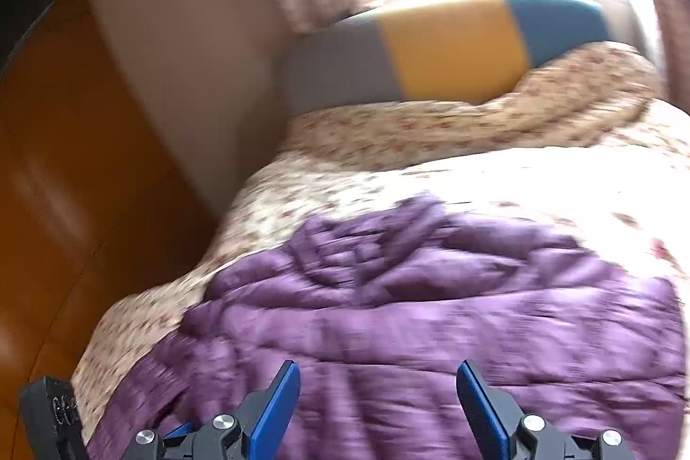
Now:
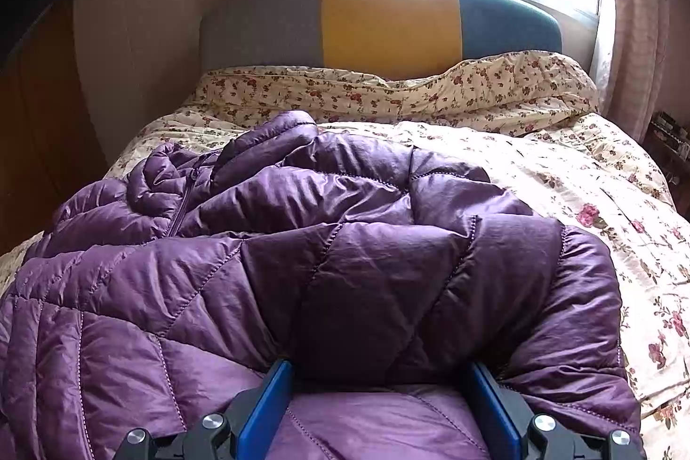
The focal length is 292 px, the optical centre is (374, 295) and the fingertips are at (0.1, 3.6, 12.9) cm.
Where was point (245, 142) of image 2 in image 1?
[397, 226]
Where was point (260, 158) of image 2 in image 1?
[413, 240]
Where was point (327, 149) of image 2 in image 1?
[461, 232]
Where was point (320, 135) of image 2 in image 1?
[450, 218]
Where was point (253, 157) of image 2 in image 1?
[408, 241]
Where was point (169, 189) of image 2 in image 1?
[343, 263]
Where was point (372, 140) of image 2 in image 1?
[491, 219]
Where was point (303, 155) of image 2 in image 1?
[446, 237]
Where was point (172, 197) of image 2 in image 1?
[349, 270]
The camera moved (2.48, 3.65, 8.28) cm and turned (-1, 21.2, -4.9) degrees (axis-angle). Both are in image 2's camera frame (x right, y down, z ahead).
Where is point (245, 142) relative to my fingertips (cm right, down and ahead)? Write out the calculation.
In image 1: (397, 226)
Lens distortion: too large to triangulate
Depth ≈ 17.0 cm
Right of the camera ≈ -9.1 cm
Down from the camera ≈ -10.8 cm
Offset = (right, down, depth) - fingertips = (-9.1, -10.8, 17.0) - (0.1, 3.6, 12.9) = (-9.2, -14.4, 4.1) cm
Between the fingers? no
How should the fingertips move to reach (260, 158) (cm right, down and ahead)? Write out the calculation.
In image 1: (413, 240)
Lens distortion: too large to triangulate
Depth ≈ 16.4 cm
Right of the camera ≈ -7.4 cm
Down from the camera ≈ -8.9 cm
Offset = (right, down, depth) - fingertips = (-7.4, -8.9, 16.4) - (0.1, 3.6, 12.9) = (-7.5, -12.5, 3.5) cm
Between the fingers? no
